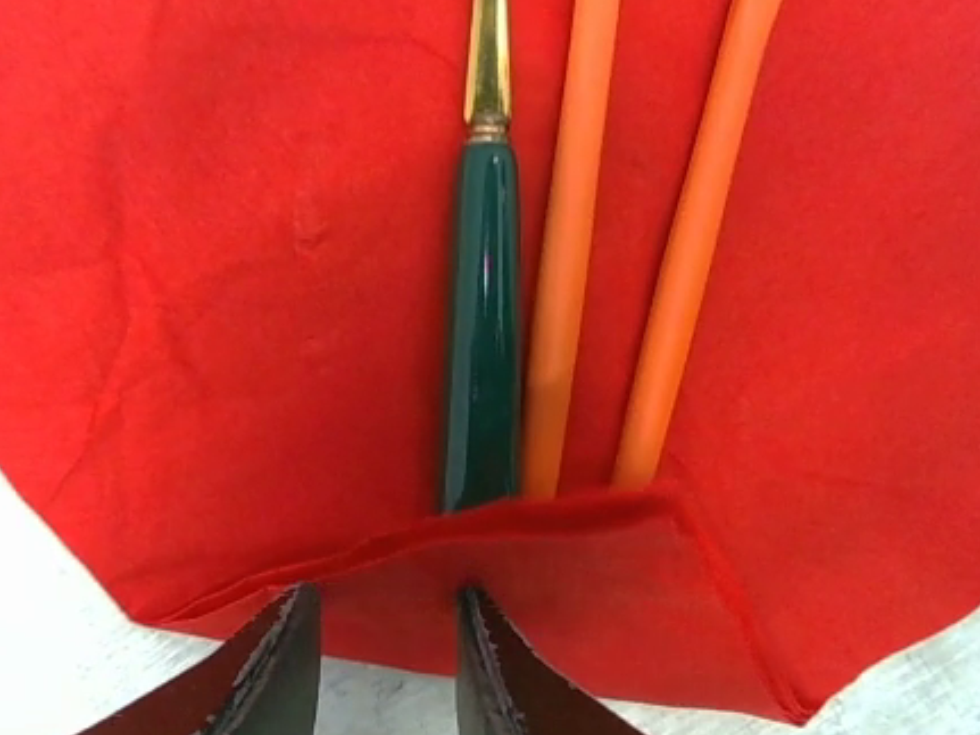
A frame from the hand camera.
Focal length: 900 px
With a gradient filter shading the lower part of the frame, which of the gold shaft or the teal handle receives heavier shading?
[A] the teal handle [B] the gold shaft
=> A
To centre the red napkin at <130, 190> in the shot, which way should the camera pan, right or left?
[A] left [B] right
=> A
